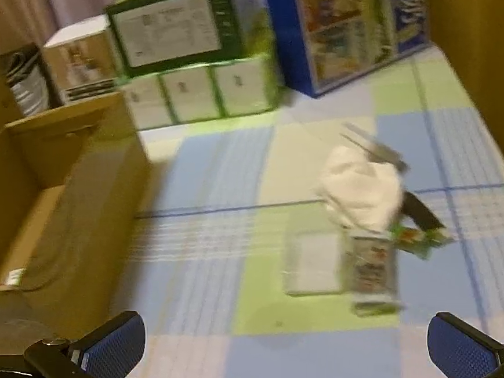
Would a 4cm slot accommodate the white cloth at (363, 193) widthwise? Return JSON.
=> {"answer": false}
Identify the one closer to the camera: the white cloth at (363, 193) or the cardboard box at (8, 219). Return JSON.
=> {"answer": "white cloth"}
